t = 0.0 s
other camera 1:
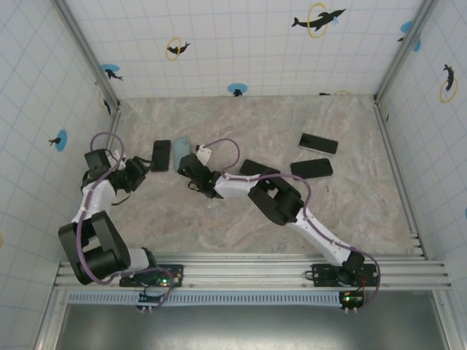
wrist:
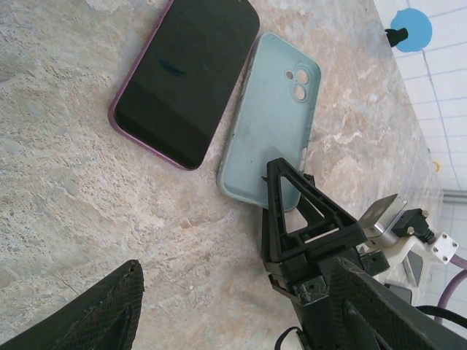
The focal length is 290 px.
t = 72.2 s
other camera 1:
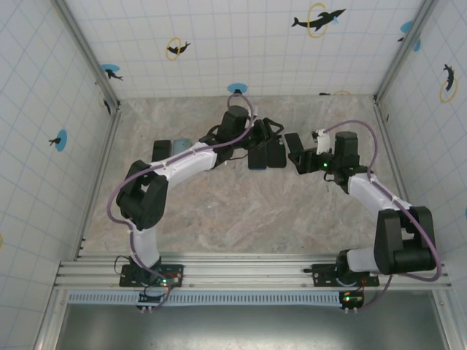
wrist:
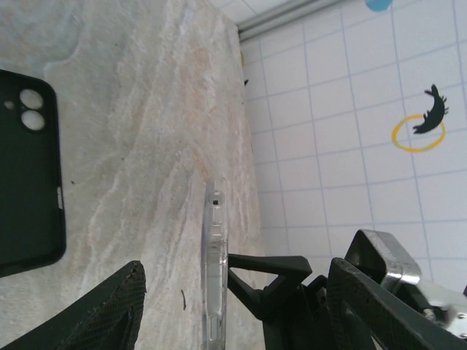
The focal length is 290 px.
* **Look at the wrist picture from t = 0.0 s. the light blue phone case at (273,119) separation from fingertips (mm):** 192
